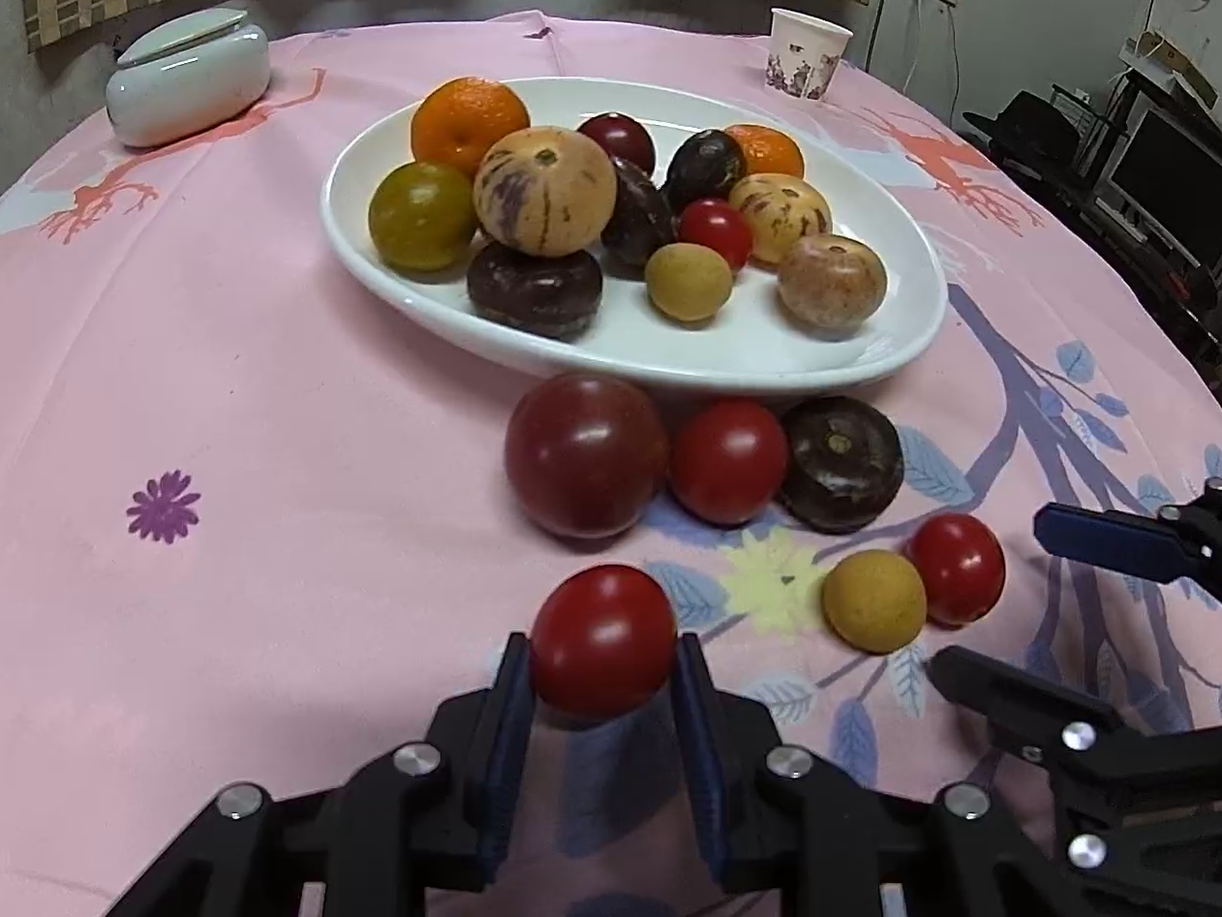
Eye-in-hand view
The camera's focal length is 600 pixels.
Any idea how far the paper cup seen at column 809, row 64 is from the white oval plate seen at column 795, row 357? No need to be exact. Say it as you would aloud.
three hundred seventy-eight millimetres
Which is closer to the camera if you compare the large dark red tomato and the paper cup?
the large dark red tomato
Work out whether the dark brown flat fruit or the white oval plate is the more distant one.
the white oval plate
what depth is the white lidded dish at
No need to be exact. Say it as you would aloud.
two hundred fifty-eight millimetres
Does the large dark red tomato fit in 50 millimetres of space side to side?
yes
